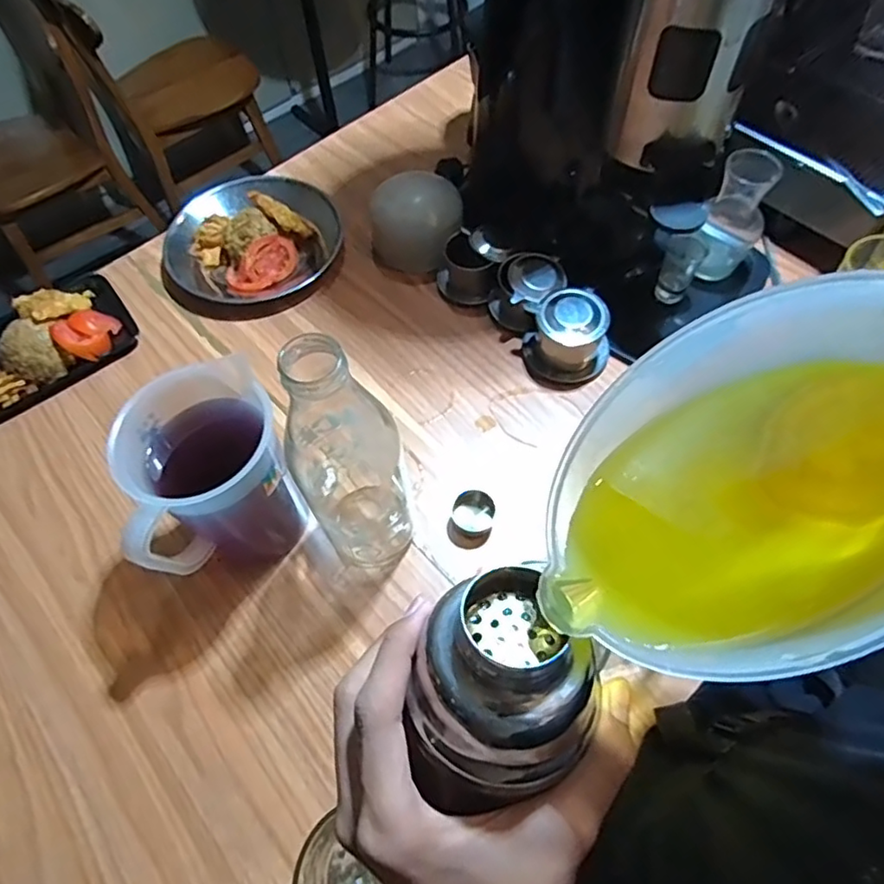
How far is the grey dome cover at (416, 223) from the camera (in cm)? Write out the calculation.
Edge pixels: (416, 170), (416, 276)
Real size ≈ 12.9 cm
Size in the image = 276 - 170 = 106 px
Focal length ≈ 610 px
Depth = focal length × real size / size in the image = 610 × 12.9 / 106 = 74.2 cm
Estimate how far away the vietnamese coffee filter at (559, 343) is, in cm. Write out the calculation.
Edge pixels: (566, 288), (566, 387)
Real size ≈ 10.7 cm
Size in the image = 387 - 288 = 99 px
Depth = focal length × real size / size in the image = 610 × 10.7 / 99 = 65.9 cm
